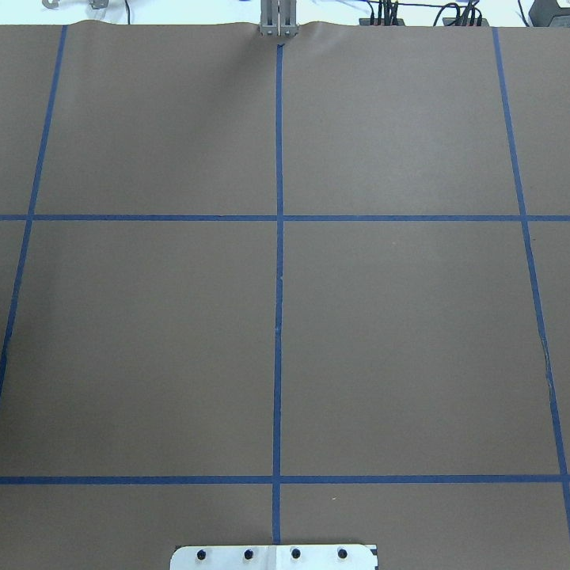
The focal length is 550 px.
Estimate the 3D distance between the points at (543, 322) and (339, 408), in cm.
34.3
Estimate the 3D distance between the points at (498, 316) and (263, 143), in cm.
47.8
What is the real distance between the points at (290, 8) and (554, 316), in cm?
68.3
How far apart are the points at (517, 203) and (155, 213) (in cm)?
59.4
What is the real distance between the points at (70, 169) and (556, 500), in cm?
89.8
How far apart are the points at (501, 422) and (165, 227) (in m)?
0.589
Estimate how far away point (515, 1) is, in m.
1.208
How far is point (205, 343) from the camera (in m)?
0.826
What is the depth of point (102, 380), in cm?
80.1
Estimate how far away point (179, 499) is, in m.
0.751
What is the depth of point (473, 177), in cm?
93.3
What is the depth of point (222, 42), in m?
1.025
